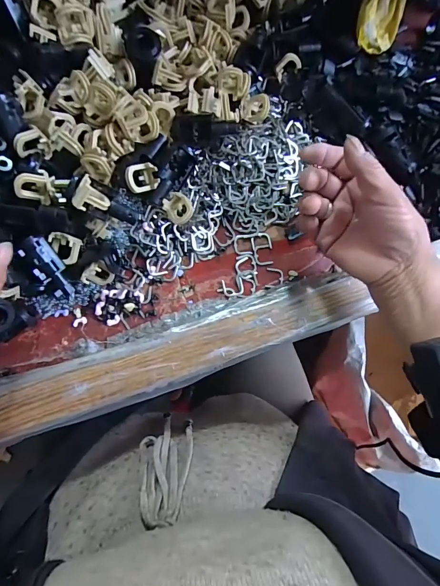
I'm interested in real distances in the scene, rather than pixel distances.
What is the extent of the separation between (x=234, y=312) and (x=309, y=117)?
0.656 feet

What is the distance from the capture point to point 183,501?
0.250 m

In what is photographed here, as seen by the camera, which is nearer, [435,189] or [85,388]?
[85,388]

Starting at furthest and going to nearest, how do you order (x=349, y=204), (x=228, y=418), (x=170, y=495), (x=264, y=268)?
(x=228, y=418)
(x=264, y=268)
(x=349, y=204)
(x=170, y=495)

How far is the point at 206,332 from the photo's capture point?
0.988ft

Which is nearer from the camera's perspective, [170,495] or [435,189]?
[170,495]

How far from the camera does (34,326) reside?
0.296m

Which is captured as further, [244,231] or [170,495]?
[244,231]

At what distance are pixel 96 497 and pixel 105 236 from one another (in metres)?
0.208

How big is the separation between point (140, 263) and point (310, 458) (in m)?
0.227

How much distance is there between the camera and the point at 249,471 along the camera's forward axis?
0.275 m

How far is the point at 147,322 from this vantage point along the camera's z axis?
1.014 feet

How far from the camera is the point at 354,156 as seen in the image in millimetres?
243

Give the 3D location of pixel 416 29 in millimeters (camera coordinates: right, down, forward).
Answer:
(212, -285, 379)

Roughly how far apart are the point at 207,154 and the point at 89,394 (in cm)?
22.9

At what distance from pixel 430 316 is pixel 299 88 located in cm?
24.2

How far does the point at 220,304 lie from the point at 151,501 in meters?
0.161

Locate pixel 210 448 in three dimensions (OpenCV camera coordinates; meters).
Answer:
(-0.008, 0.130, 0.292)

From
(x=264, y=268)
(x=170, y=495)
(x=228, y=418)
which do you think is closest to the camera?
(x=170, y=495)

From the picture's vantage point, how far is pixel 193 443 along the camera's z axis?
298 mm

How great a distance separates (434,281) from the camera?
0.252 meters

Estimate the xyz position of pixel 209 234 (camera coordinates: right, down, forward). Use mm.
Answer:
(-10, -54, 322)

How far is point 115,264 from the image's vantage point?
0.945ft
